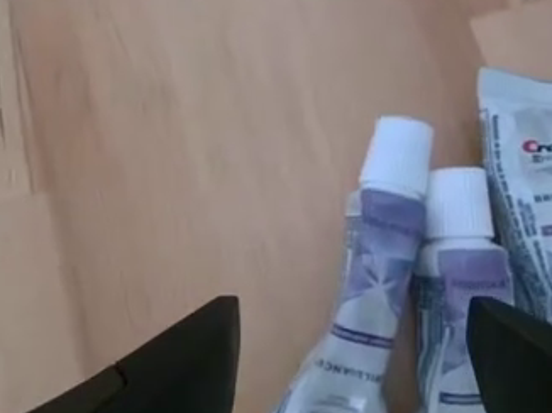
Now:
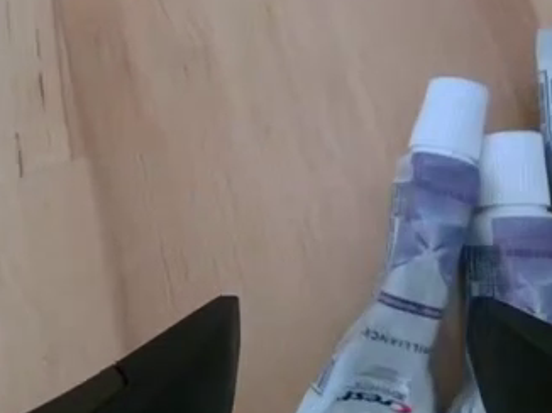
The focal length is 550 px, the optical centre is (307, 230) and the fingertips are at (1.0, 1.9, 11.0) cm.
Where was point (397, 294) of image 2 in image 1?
[348, 326]
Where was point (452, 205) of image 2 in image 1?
[400, 240]
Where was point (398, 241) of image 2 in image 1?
[351, 273]
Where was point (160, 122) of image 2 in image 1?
[119, 157]
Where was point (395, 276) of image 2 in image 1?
[346, 309]
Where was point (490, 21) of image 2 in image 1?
[436, 58]
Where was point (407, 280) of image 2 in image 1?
[358, 312]
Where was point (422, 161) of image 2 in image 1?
[371, 199]
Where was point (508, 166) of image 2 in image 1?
[453, 201]
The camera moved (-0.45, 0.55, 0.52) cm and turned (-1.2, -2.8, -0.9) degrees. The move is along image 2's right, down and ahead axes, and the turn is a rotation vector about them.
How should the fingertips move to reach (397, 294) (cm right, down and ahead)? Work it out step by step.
Match in image 1: (348, 326)
Lens distortion: small
With the camera's turn undone = (348, 326) rotated by (1.2, 2.8, 0.9) degrees = (374, 315)
Shift in x = 374 - 397 = -23 px
Pixels from centre = 374 - 307 = 67 px
Depth = (focal length × move right - pixels from centre × move ahead) / shift = (550 × (-0.45) - 67 × 0.52) / (-23) = (-247.5 - 34.84) / (-23) = -282.34 / (-23) = 12.3 cm
Right of the camera = (x - centre x) × depth / focal length = (397 - 307) × 12.3 / 550 = 2.0 cm
Down from the camera = (y - centre y) × depth / focal length = (294 - 230) × 12.3 / 550 = 1.4 cm
Offset = (right, down, depth) - fingertips = (2.0, 1.4, 12.3) - (1.0, 1.9, 11.0) = (1.0, -0.5, 1.3) cm
Would the fingertips close on that exact spot? maybe
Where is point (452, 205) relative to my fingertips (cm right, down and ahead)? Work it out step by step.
Match in image 1: (400, 240)
Lens distortion: small
With the camera's turn undone = (400, 240) rotated by (1.2, 2.8, 0.9) degrees = (428, 230)
Shift in y = 230 - 205 = 25 px
Pixels from centre = 230 - 230 = 0 px
Depth = (focal length × move down - pixels from centre × move ahead) / shift = (550 × 0.55 - 0 × 0.52) / 25 = (302.5 - 0) / 25 = 302.5 / 25 = 12.1 cm
Right of the camera = (x - centre x) × depth / focal length = (452 - 307) × 12.1 / 550 = 3.2 cm
Down from the camera = (y - centre y) × depth / focal length = (205 - 230) × 12.1 / 550 = -0.6 cm
Offset = (right, down, depth) - fingertips = (3.2, -0.6, 12.1) - (1.0, 1.9, 11.0) = (2.2, -2.5, 1.1) cm
Would the fingertips close on that exact spot? no
